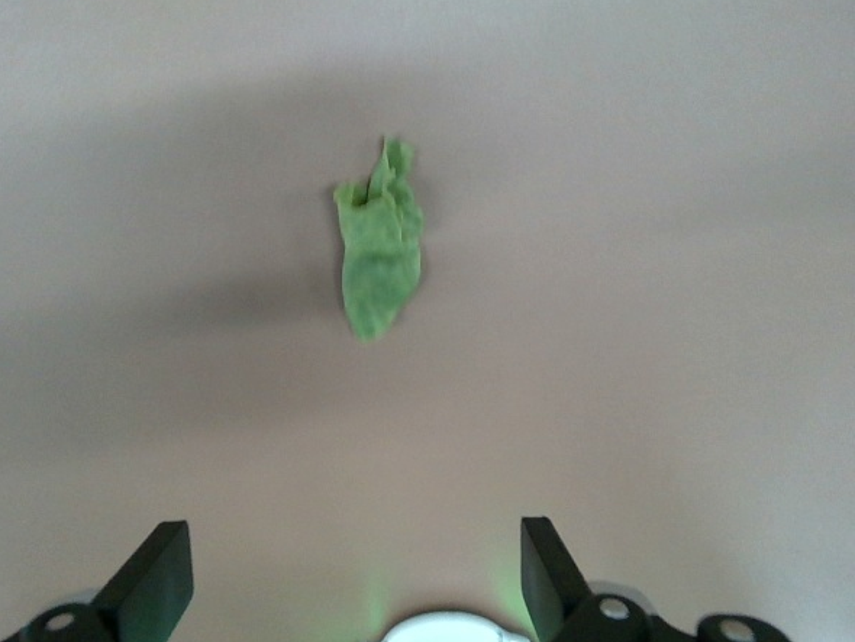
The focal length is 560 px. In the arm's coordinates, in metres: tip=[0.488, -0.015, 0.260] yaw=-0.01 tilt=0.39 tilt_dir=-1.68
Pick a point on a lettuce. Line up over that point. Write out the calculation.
Lettuce: at (381, 252)
Spot straight below the gripper: (387, 239)
Error right in the picture ≈ -0.004 m
Error up in the picture ≈ -0.010 m
Picture right, in the arm's axes = (cos(yaw), sin(yaw)) = (cos(-0.01), sin(-0.01)) = (1.000, -0.010)
Picture up, in the arm's axes = (-sin(yaw), cos(yaw)) = (0.010, 1.000)
Move = error right × picture right + error up × picture up = -0.004 × (1.000, -0.010) + (-0.010) × (0.010, 1.000) = (-0.004, -0.010) m
Target = tip + move = (0.488, -0.015) + (-0.004, -0.010) = (0.484, -0.025) m
Length of the move = √((-0.004)² + (-0.010)²) = 0.011 m
Lined up already (within 0.02 m)? 0.011 < 0.02, so yes
